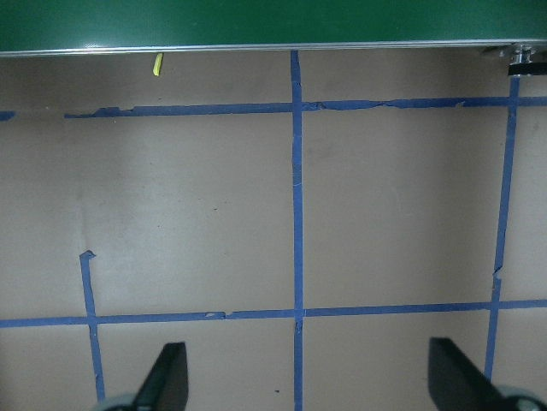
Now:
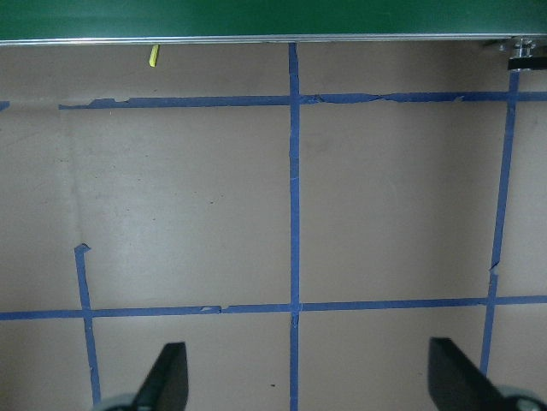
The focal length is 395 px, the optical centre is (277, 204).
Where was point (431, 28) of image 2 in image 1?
[431, 36]
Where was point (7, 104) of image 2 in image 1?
[12, 113]
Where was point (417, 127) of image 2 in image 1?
[419, 132]
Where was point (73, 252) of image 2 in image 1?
[79, 259]
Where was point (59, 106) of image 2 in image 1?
[64, 115]
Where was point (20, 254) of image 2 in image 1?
[25, 262]
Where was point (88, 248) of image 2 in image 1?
[93, 255]
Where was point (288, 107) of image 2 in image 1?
[290, 114]
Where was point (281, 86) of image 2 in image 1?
[284, 94]
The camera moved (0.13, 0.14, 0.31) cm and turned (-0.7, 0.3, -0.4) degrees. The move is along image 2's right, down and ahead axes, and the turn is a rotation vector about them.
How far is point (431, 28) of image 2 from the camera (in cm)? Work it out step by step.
Same point in image 1: (431, 36)
Lens distortion: small
Corrected for the turn = (431, 36) rotated by (0.7, -0.3, 0.4) degrees = (431, 32)
Disparity in y = 32 - 28 = 4 px, too small to triangulate
Depth ≈ 35.0 cm
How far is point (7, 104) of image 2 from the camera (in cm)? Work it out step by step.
Same point in image 1: (12, 113)
Lens distortion: small
Corrected for the turn = (12, 113) rotated by (0.7, -0.3, 0.4) degrees = (9, 106)
Disparity in x = 9 - 7 = 2 px, too small to triangulate
Depth ≈ 42.0 cm
